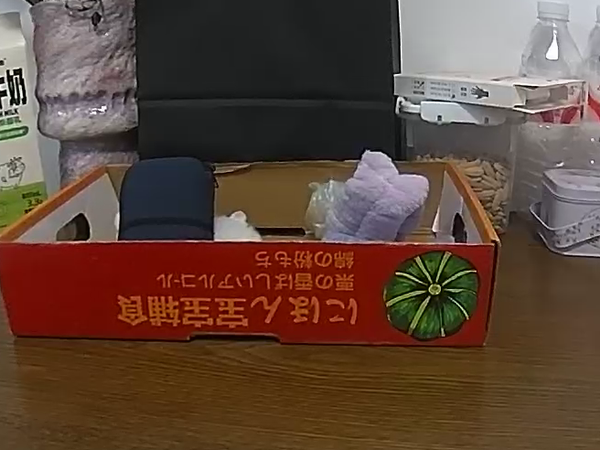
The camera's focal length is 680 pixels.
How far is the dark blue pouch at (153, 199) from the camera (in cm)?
51.5
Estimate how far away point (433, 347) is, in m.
0.43
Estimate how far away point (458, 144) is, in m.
0.61
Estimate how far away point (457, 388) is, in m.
0.38
